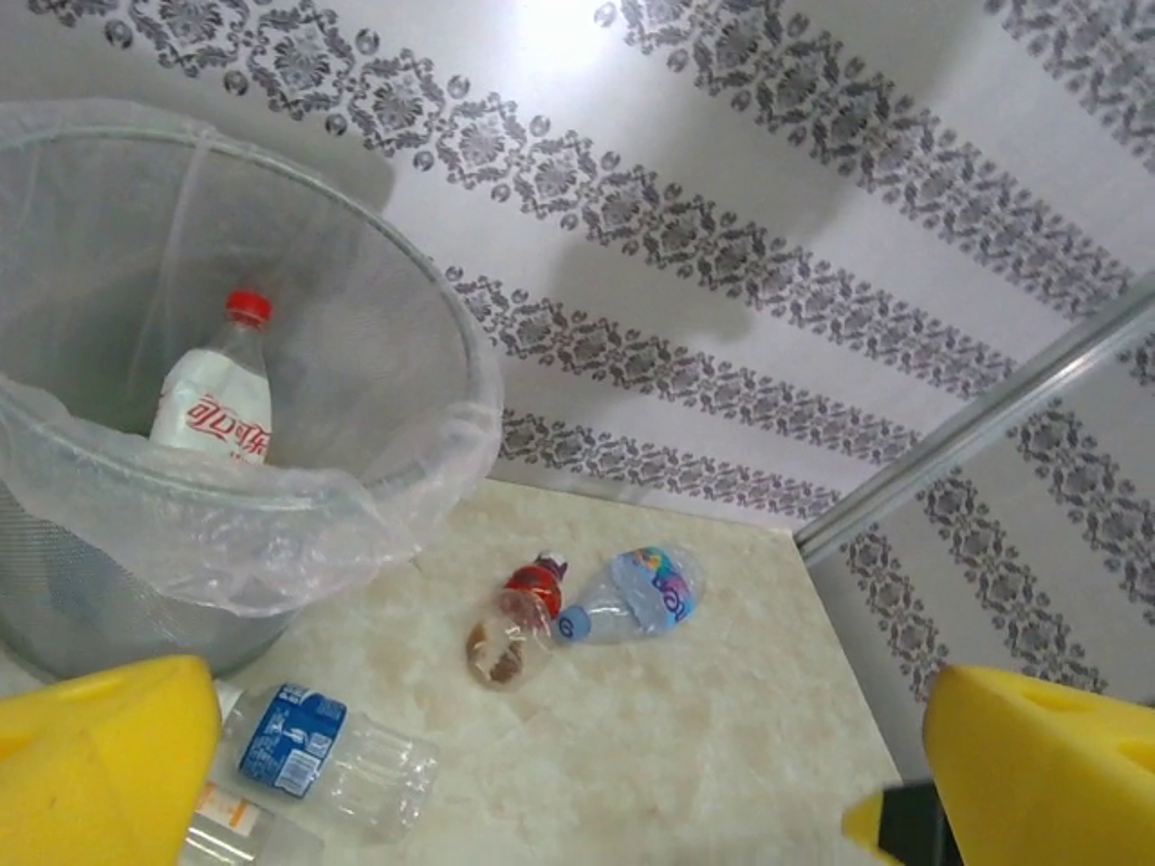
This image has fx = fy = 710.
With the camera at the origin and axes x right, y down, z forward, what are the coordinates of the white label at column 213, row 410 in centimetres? (-22.4, -1.8, 45.0)
